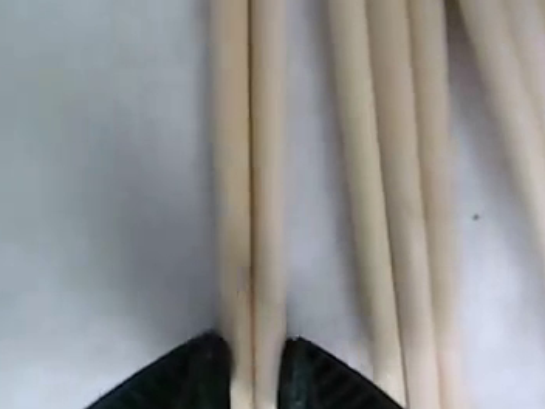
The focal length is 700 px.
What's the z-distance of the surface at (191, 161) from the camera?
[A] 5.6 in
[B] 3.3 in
[A] 5.6 in
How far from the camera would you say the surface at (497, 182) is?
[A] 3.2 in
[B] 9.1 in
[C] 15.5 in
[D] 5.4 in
[D] 5.4 in
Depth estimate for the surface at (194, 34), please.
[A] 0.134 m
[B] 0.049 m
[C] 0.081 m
[A] 0.134 m
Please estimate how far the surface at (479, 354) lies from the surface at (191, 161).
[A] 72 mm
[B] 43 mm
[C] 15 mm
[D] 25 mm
[A] 72 mm
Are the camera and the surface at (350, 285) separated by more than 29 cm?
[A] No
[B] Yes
[A] No
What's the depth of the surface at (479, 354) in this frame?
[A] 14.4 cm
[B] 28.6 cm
[A] 14.4 cm
